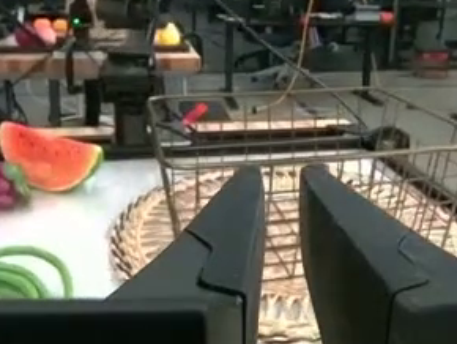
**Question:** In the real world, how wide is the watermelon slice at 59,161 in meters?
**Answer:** 0.066

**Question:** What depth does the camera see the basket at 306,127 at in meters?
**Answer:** 0.853

